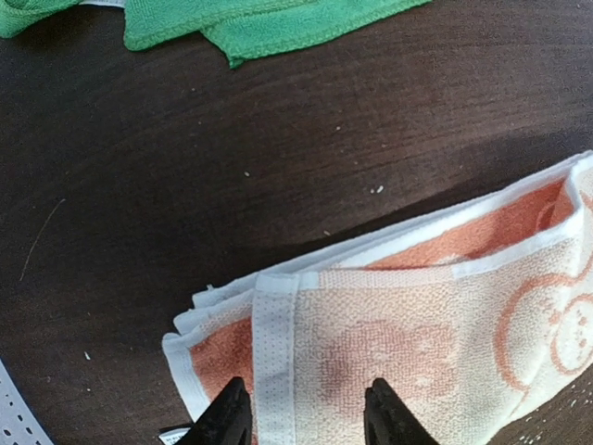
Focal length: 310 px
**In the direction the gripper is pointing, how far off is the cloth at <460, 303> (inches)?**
Close to 1.2 in.

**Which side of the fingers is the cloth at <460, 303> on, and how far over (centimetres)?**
That's 6.3 cm right.

